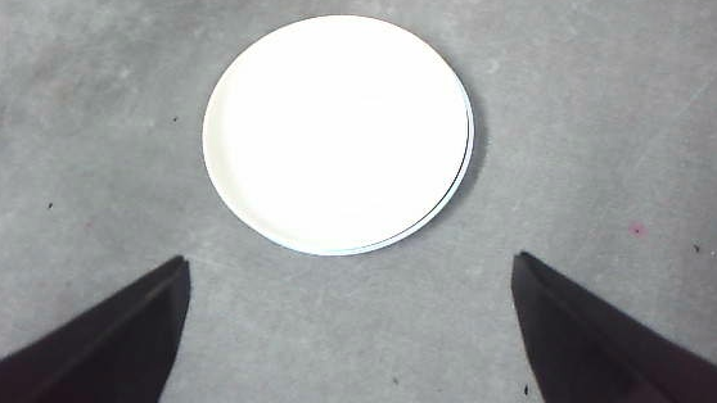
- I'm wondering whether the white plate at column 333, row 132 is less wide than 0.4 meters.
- Yes.
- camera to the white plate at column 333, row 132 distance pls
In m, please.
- Approx. 0.468 meters.
